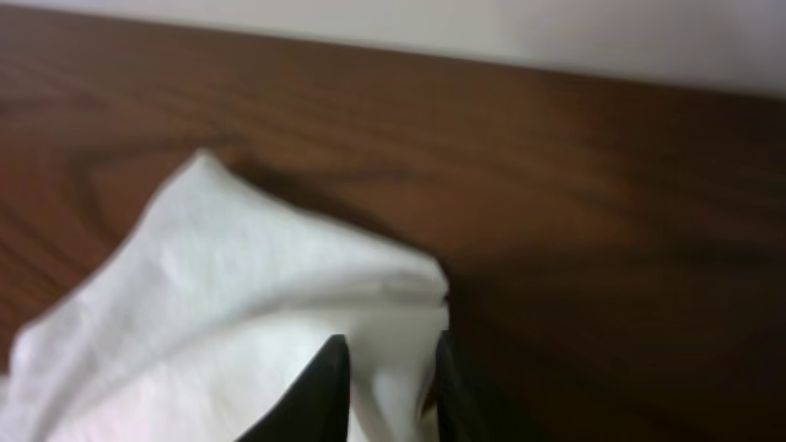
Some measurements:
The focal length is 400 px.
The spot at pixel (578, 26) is 2.1 cm above the table.
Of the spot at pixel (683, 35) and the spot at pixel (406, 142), the spot at pixel (406, 142) is lower.
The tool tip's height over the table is 4.0 cm.
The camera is 13.9 cm above the table.
